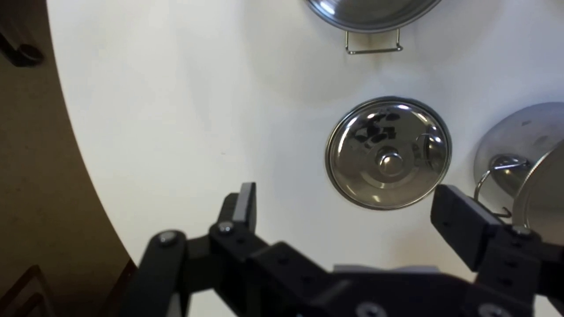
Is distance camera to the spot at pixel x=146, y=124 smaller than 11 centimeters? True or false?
false
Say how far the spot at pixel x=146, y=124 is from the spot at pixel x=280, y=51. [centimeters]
12.7
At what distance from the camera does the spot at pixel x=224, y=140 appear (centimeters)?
26.8
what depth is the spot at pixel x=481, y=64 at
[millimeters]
225
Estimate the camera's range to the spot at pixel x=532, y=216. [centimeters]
17.8
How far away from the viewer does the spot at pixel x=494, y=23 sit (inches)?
8.5
